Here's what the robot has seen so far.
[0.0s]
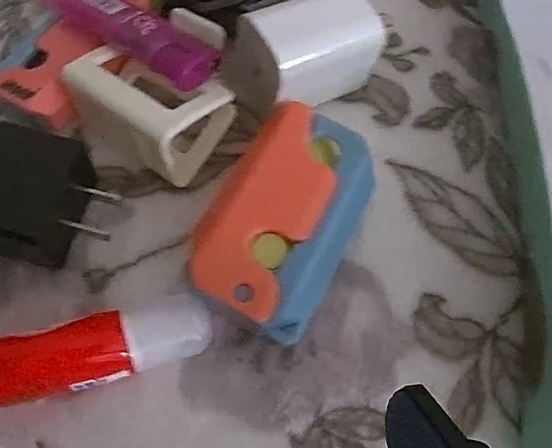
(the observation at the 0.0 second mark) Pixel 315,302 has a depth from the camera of 13.9 cm.
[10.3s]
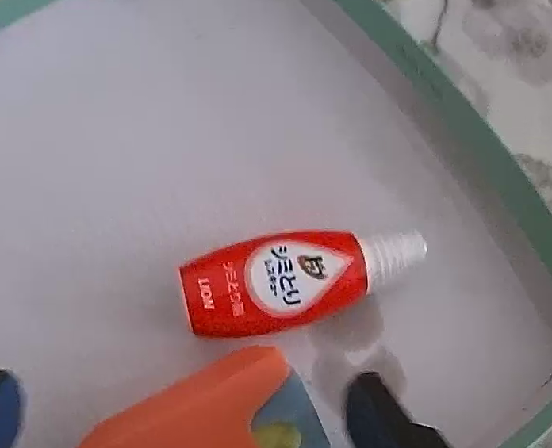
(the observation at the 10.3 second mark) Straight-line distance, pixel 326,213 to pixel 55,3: 14.3 cm.
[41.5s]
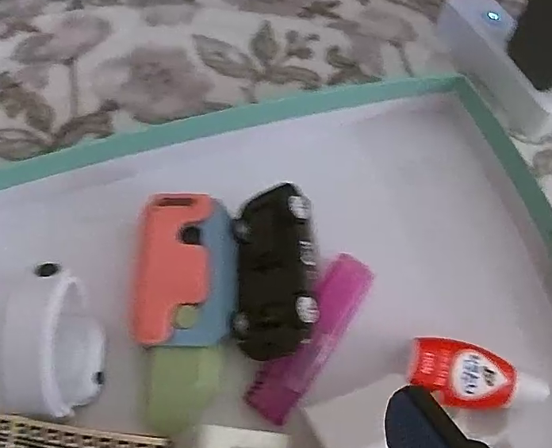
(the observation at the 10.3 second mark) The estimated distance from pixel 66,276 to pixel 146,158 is 5.0 cm.
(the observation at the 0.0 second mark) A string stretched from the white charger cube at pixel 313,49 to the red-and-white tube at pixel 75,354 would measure 11.3 cm.
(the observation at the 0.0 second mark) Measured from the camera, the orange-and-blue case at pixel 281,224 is 14.0 cm away.
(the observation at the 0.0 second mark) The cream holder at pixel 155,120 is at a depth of 13.9 cm.
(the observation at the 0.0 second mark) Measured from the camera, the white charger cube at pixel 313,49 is 14.4 cm away.
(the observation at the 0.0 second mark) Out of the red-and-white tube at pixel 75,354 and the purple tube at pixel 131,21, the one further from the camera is the purple tube.
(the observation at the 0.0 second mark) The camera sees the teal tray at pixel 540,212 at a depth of 14.3 cm.
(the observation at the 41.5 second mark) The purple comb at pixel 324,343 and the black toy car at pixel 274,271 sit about 3.8 cm from each other.
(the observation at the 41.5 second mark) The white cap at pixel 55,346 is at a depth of 16.6 cm.
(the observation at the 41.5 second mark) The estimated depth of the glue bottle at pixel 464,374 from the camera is 18.6 cm.
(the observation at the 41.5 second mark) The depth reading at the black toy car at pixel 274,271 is 19.6 cm.
